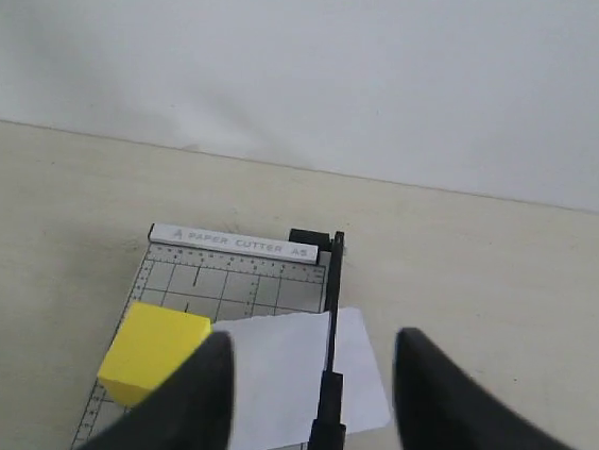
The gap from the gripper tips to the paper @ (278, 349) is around 33.9 cm.
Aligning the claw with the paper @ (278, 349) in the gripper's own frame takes 2.5 cm to the left and 18.1 cm down.
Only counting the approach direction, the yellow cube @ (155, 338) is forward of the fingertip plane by 23.5 cm.
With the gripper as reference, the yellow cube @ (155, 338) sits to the left.
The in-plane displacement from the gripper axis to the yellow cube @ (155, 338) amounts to 11.2 cm to the left and 13.8 cm down.
